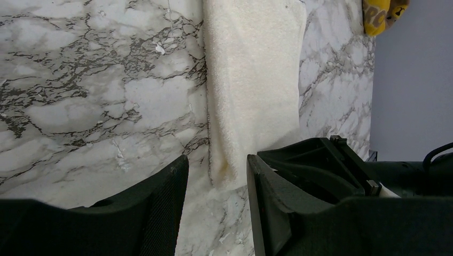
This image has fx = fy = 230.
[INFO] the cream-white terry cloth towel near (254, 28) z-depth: 0.240 m
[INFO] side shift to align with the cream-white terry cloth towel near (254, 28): Right 0.035 m
